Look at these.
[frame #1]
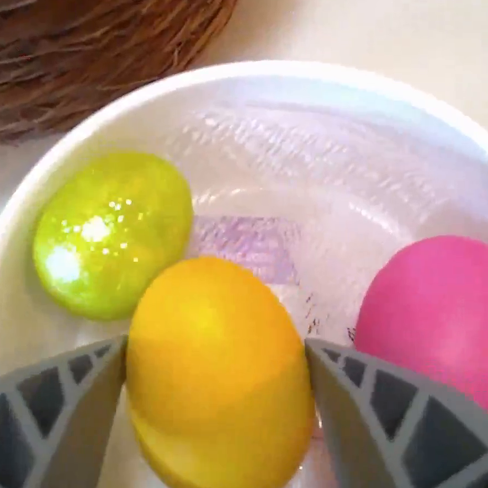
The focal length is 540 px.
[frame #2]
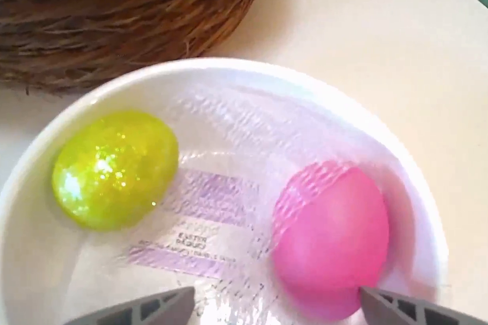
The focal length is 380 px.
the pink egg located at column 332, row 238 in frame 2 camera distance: 4.8 inches
